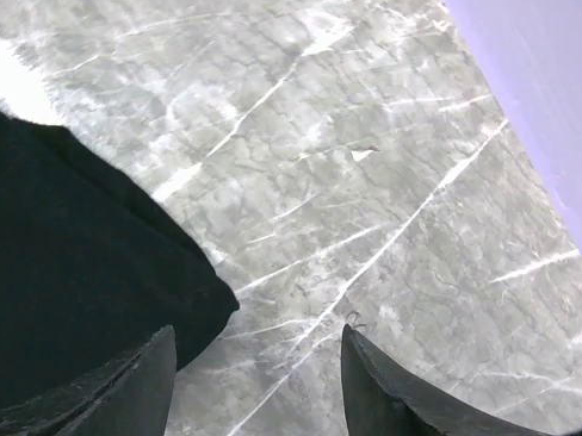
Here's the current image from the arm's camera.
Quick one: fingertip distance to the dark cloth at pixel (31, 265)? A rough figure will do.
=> Approximately 0.11m
